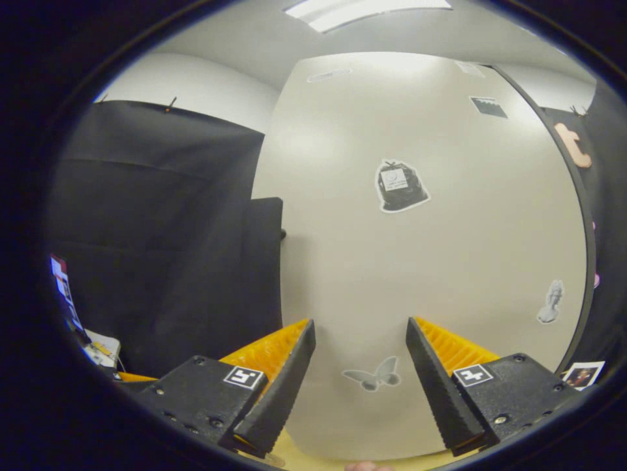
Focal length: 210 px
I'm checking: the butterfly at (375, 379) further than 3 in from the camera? yes
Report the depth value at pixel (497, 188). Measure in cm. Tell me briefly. The camera is separated from pixel (497, 188) by 12 cm.
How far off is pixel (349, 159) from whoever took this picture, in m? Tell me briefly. From the lens, pixel (349, 159) is about 0.17 m away.
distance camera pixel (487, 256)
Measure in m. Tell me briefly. From the viewpoint of this photo, pixel (487, 256) is 0.12 m away.
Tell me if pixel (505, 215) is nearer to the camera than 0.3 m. yes
